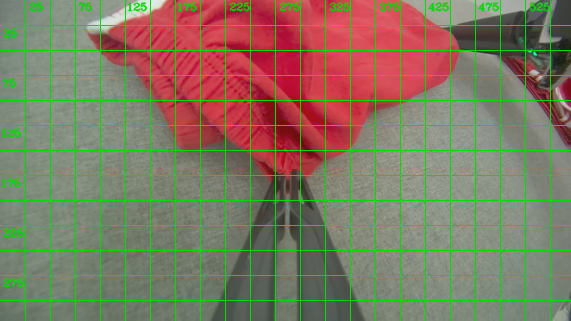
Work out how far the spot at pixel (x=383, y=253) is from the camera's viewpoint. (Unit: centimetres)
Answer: About 11.7 cm from the camera.
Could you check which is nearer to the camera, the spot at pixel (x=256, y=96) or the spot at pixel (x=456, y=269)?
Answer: The spot at pixel (x=256, y=96) is the nearer one.
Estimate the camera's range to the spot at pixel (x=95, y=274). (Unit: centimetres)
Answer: 8.1 cm or so.
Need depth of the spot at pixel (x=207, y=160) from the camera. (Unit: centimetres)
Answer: Depth: 10.9 cm.
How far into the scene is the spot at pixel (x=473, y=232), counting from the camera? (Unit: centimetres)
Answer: It's about 14.2 cm away.
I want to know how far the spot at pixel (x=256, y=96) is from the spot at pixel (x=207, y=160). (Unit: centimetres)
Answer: I get 4.2 cm.
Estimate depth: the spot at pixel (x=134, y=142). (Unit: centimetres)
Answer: 10.4 cm from the camera.
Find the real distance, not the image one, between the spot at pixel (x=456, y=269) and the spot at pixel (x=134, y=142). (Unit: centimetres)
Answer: It comes to 19.5 cm.
